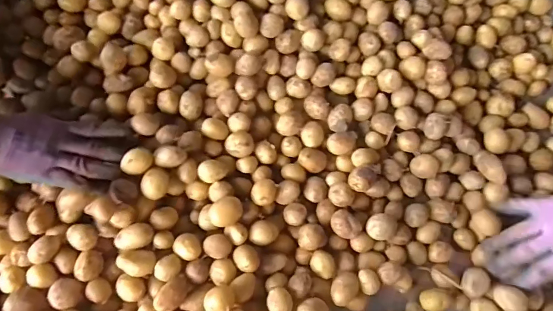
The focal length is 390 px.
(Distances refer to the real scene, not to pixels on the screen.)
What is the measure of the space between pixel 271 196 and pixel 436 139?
0.239 meters

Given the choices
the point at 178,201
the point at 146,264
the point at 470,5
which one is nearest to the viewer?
the point at 146,264

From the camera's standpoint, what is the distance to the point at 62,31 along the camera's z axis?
543mm

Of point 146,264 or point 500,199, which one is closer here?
point 146,264

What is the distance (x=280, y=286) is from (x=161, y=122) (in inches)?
10.31

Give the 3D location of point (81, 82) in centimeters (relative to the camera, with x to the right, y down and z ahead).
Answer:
(-28.6, -10.7, 56.8)

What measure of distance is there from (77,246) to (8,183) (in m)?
0.144

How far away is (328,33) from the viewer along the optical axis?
1.794 feet

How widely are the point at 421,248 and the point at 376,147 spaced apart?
0.144m

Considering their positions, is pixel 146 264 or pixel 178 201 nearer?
pixel 146 264

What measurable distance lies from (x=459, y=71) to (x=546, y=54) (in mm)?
180

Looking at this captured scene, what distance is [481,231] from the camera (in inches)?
19.89

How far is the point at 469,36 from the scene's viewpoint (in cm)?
60.0

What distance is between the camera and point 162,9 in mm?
546

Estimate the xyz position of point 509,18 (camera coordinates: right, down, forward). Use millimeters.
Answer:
(375, -222, 622)

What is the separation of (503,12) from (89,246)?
69.9 cm

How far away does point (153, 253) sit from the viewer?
0.466 m

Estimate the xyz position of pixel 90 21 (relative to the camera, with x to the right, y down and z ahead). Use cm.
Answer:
(-27.1, -19.6, 56.1)

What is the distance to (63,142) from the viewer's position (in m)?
0.458

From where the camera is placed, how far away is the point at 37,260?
440mm

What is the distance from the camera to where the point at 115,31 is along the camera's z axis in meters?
0.553

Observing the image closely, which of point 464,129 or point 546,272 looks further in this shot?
point 464,129

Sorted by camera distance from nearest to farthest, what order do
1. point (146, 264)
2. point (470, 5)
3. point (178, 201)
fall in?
point (146, 264)
point (178, 201)
point (470, 5)
